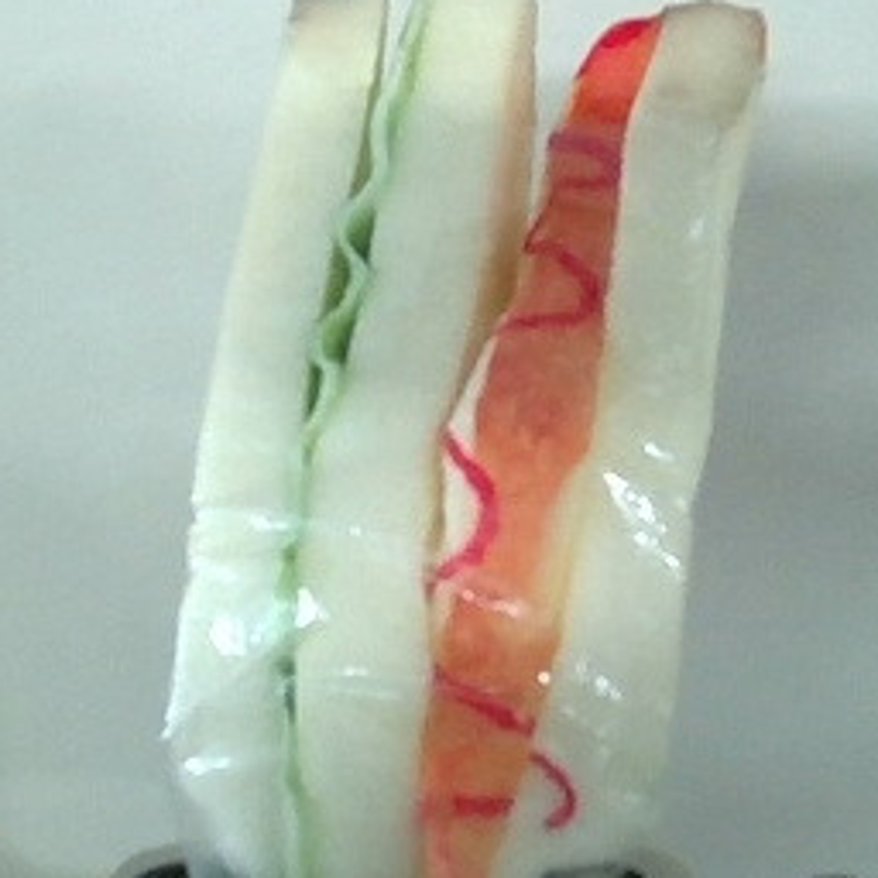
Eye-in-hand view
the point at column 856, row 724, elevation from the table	0.000 meters
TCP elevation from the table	0.110 meters
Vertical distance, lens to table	0.250 meters
